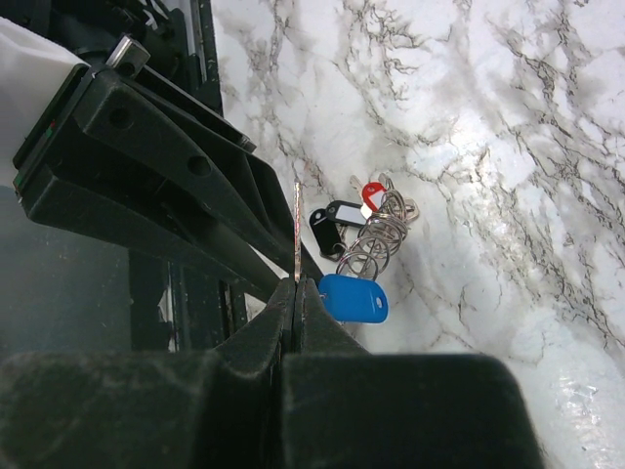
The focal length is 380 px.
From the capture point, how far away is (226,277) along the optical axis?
173mm

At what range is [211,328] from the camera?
0.38 metres

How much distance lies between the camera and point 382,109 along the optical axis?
0.36 metres

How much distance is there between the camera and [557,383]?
0.25m

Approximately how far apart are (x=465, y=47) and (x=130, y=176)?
31.1cm

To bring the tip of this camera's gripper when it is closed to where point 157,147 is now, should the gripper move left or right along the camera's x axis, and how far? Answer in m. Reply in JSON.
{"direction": "left", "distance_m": 0.053}

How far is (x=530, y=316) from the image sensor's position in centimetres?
26.8

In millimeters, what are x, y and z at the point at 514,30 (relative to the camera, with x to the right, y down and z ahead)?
(170, -176, 324)

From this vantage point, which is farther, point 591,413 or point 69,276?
point 69,276

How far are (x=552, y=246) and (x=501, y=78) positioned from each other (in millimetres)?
147

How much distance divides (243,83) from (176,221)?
33.0cm

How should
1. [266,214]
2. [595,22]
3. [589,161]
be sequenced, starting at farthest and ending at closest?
[595,22]
[589,161]
[266,214]

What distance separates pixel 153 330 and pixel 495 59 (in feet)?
1.39

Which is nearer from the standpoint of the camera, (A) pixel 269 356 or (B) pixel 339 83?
(A) pixel 269 356

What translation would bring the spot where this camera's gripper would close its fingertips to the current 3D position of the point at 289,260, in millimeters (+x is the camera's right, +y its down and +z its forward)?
(-6, -9, 26)

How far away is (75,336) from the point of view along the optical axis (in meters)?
0.46

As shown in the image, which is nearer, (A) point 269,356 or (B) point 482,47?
(A) point 269,356

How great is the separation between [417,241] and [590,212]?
0.12m

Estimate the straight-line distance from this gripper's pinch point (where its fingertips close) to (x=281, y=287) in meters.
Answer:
0.02

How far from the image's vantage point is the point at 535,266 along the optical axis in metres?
0.28

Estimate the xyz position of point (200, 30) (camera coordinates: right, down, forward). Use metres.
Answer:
(-0.154, -0.276, 0.510)

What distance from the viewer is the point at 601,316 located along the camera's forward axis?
9.89 inches

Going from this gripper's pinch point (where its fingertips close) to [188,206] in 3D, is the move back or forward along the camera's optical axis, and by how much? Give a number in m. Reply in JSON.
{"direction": "forward", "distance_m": 0.034}

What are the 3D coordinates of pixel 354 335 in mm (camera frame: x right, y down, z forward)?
(33, 82, 319)

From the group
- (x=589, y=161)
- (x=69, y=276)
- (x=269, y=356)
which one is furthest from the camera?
(x=69, y=276)

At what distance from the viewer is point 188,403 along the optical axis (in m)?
0.03

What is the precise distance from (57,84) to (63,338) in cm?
43.2
